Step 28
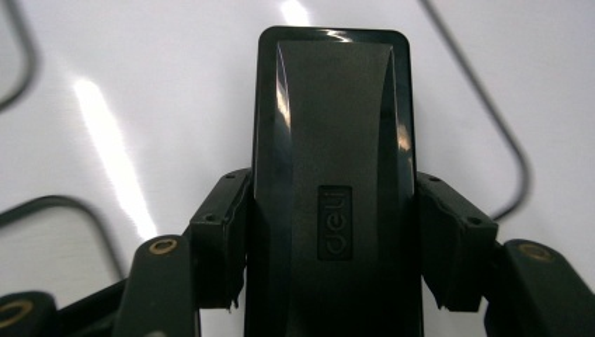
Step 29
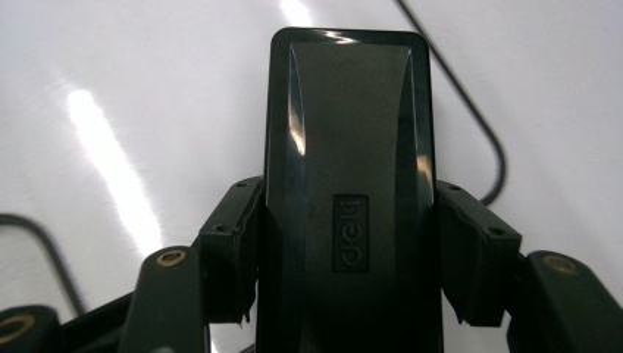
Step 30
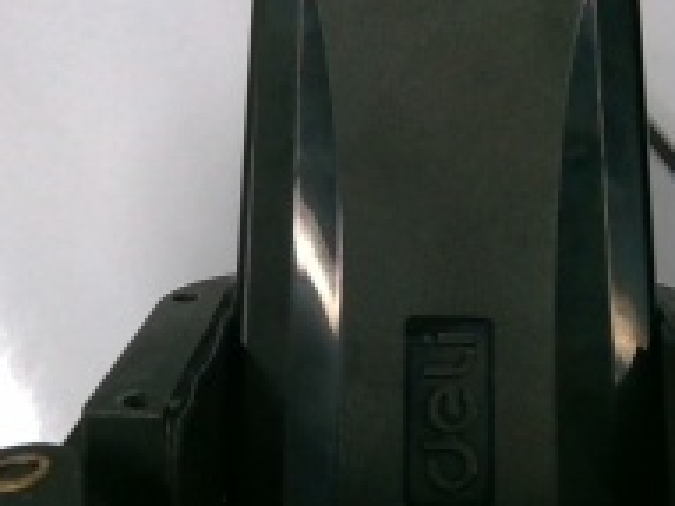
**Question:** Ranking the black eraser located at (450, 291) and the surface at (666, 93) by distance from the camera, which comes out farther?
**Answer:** surface at (666, 93)

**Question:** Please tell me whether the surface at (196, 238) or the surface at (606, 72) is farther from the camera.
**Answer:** surface at (196, 238)

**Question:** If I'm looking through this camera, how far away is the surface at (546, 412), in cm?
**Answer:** 7.8

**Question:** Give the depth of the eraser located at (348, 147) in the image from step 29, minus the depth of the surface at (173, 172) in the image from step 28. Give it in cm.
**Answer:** -3.4

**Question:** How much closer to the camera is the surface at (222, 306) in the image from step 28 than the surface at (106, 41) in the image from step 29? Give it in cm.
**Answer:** 5.8

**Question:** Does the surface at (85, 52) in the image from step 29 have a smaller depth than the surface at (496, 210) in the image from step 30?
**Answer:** No.

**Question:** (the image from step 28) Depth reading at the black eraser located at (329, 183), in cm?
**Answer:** 8.1

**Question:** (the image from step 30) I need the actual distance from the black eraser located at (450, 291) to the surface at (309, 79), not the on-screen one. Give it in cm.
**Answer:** 2.9

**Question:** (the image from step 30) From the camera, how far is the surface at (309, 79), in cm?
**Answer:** 8.8

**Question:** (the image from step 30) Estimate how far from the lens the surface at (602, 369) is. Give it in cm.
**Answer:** 8.0

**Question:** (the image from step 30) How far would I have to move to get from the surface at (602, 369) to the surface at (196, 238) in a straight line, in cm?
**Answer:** 8.7

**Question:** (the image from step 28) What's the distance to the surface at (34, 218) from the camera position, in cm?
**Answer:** 11.1

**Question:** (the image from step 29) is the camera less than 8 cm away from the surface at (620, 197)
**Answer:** No.

